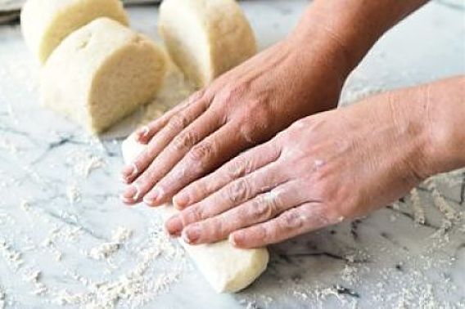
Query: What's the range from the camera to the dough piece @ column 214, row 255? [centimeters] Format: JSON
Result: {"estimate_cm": 82.6}
